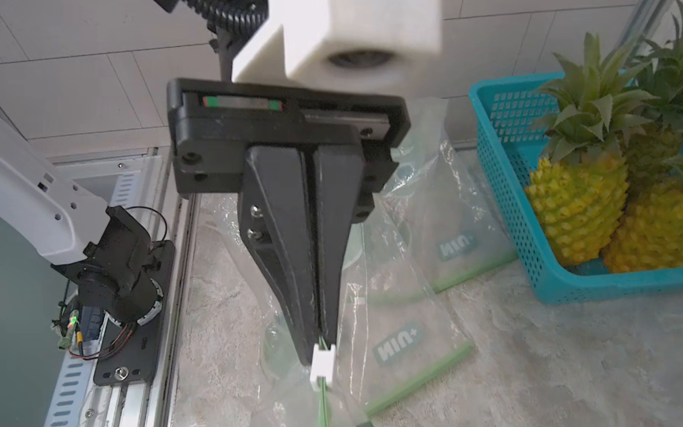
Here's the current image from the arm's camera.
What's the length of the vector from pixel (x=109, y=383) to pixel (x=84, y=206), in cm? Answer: 20.8 cm
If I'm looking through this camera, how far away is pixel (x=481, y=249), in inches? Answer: 21.4 in
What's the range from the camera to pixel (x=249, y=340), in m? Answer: 0.485 m
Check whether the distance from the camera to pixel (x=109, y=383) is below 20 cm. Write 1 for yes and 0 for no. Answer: 0
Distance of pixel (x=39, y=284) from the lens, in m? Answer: 0.549 m
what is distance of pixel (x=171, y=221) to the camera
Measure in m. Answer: 0.615 m
